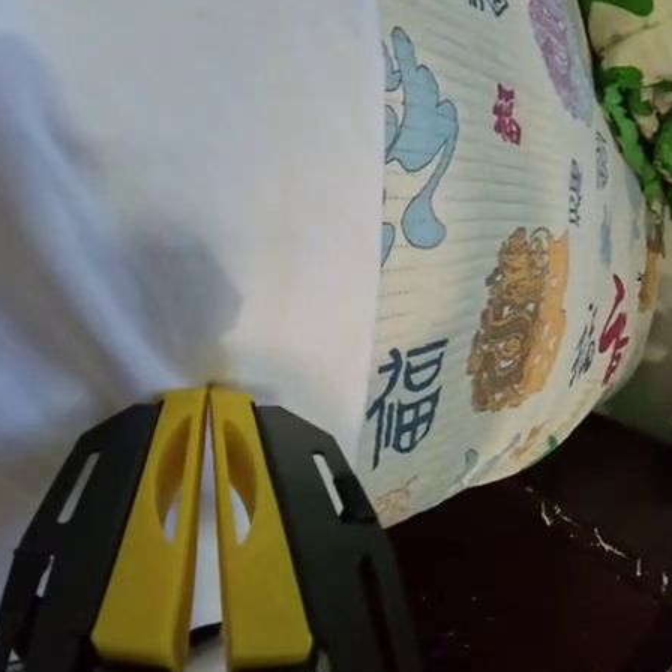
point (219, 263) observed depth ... 11cm
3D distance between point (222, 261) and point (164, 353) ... 3cm
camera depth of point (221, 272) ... 12cm
